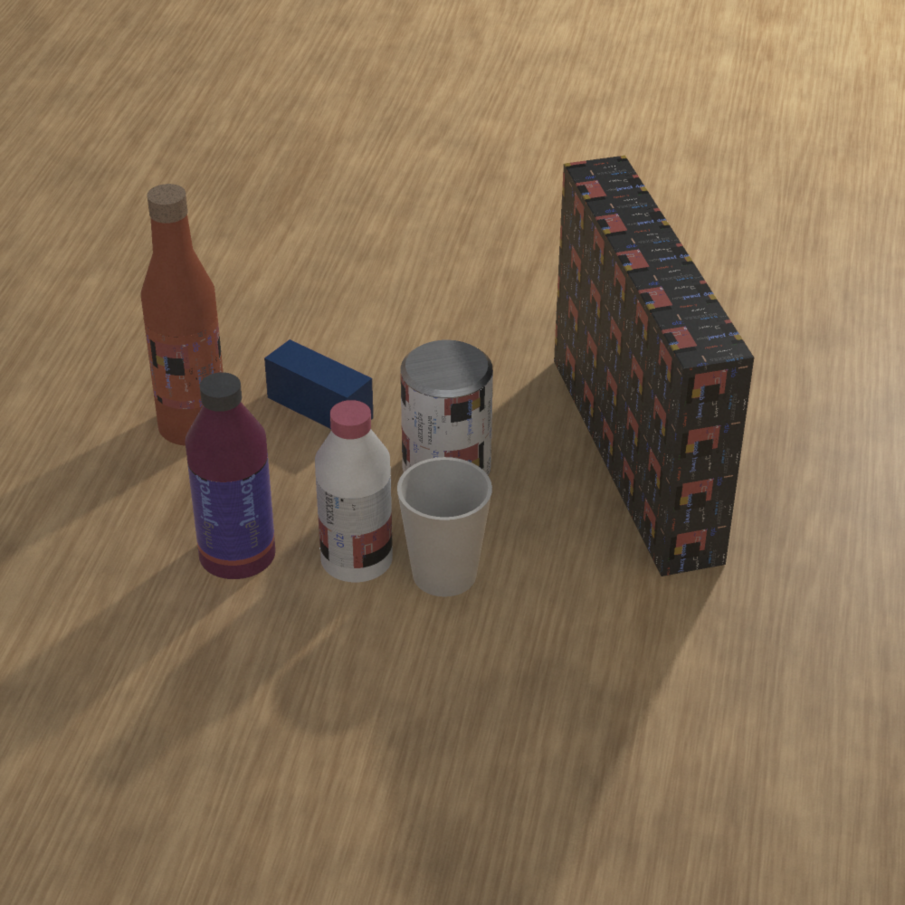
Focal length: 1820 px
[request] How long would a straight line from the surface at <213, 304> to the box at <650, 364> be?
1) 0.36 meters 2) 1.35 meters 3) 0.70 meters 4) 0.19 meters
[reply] 1)
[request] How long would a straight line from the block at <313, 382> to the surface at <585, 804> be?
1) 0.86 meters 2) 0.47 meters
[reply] 2)
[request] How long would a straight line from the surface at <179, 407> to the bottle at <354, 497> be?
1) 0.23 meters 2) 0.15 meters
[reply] 1)
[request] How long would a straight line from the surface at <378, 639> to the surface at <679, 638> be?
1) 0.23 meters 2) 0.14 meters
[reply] 1)
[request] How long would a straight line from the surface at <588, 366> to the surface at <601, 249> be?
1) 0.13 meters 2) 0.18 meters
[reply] 1)
